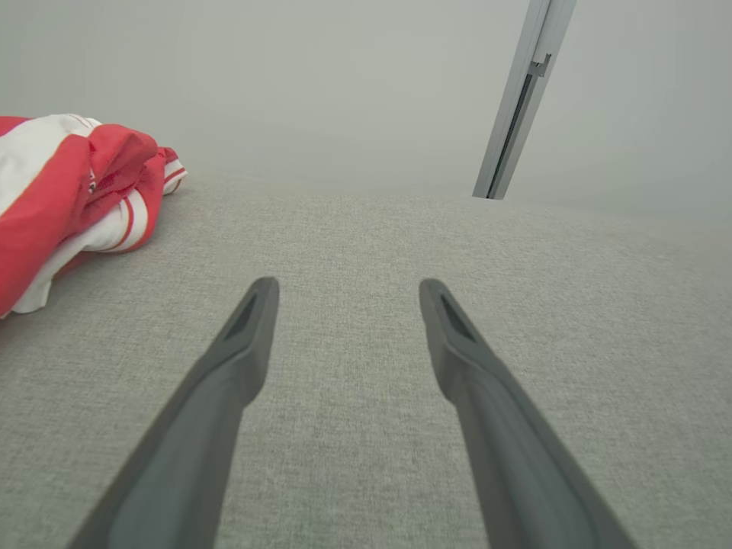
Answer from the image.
Give me the depth of the point at (260, 525). (Unit: cm) A rough figure will do.
Answer: About 14 centimeters.
Check whether the distance from the camera to the point at (529, 306) exceeds 60 centimeters. (Y/N)
Answer: N.
Distance from the point at (241, 325) to the point at (11, 137)? (Unit: cm) A rough figure will do.
Answer: Around 25 centimeters.
How far away from the viewer does the point at (10, 269) sit? (Unit: cm) A rough figure will do.
Answer: Around 18 centimeters.
